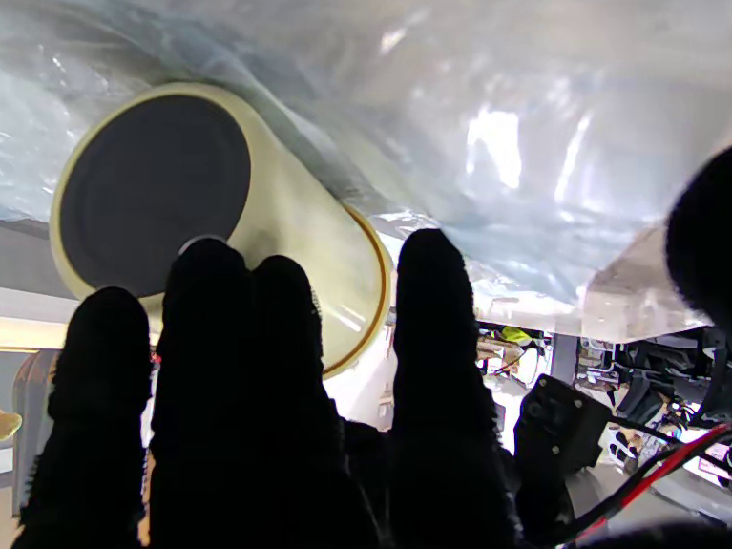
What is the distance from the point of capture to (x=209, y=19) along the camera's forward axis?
0.379 ft

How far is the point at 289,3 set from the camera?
0.351ft

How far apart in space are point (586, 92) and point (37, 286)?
0.648 m

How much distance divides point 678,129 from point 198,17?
12.1cm

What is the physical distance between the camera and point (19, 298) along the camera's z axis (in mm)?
565

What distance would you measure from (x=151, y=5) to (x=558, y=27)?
89mm

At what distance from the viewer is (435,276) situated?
0.113 metres

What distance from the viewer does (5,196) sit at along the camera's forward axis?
1.286 ft

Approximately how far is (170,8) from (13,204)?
0.417m

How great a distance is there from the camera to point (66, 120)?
7.84 inches

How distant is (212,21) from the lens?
0.382 ft

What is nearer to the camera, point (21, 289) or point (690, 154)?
point (690, 154)

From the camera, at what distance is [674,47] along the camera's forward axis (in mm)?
107

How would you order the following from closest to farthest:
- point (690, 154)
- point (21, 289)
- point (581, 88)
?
point (581, 88) → point (690, 154) → point (21, 289)

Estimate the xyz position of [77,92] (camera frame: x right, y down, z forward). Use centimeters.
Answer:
(-10.1, -6.4, 16.9)

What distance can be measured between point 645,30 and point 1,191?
43.4cm

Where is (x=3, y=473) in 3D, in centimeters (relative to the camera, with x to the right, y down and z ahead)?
(-40.7, 22.4, 54.4)

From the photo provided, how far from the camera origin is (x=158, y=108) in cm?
14.0

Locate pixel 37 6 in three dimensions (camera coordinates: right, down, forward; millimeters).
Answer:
(-83, -68, 119)

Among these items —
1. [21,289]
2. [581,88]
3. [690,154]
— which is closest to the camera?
[581,88]

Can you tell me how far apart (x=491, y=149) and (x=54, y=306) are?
0.629m
